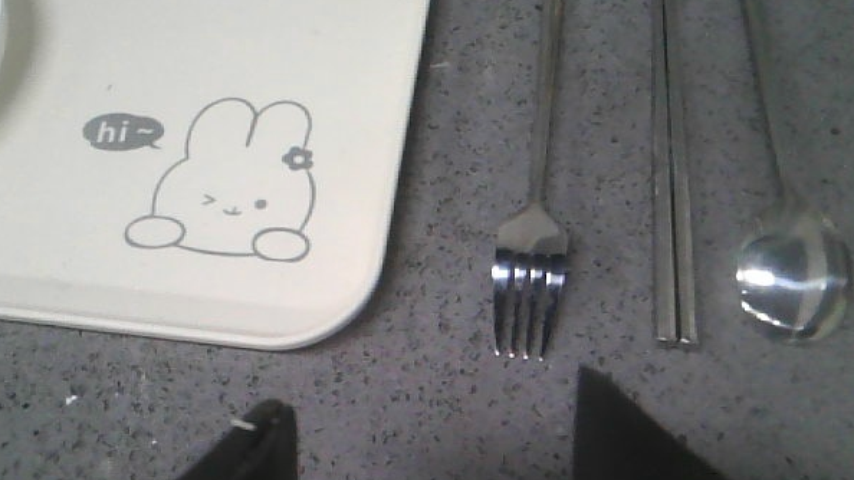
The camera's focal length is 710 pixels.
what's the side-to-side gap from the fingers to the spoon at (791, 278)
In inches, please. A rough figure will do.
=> Taken left-right from the claw, the spoon at (791, 278) is located 5 inches to the right.
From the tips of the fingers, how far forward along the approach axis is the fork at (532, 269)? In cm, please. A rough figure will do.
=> Looking down the gripper's axis, the fingertips are behind the fork at (532, 269) by 12 centimetres.
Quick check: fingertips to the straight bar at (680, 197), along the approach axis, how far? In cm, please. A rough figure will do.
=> The forward distance from the fingertips along the gripper's pointing direction to the straight bar at (680, 197) is 15 centimetres.
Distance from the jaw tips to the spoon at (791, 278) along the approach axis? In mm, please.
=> For the fingertips to be even with the spoon at (791, 278), the arm must advance 124 millimetres.
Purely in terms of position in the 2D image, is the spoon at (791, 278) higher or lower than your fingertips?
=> The spoon at (791, 278) is higher in the 2D image.
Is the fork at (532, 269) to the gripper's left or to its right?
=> With the gripper as reference, the fork at (532, 269) sits to the right.
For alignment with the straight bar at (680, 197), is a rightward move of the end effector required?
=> Yes
